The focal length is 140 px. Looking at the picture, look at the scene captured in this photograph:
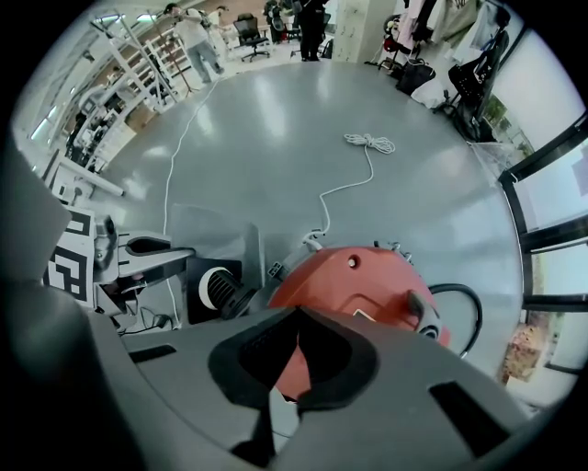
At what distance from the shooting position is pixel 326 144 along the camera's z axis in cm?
63.9

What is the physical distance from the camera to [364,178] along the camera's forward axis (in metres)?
0.594

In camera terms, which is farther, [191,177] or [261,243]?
[191,177]

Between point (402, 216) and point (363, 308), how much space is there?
0.637 metres

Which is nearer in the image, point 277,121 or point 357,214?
point 357,214

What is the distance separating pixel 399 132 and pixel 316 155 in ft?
2.162

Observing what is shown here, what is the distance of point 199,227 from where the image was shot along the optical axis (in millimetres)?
179

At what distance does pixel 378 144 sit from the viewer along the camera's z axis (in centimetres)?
61.9

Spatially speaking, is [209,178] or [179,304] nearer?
[179,304]

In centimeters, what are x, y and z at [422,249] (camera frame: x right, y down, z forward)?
(58.3, 5.4, 52.2)

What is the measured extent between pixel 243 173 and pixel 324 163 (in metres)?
0.394

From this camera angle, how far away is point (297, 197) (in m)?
0.582

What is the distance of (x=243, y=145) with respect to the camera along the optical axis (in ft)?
2.163

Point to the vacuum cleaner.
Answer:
[367, 286]

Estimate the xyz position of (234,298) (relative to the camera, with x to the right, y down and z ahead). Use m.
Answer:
(-0.090, 0.087, 0.182)

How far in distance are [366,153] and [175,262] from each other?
858mm

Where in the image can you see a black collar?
(209, 290)

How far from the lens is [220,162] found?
2.111ft

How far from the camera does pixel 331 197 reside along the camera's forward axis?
0.578 metres

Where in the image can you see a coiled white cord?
(369, 143)
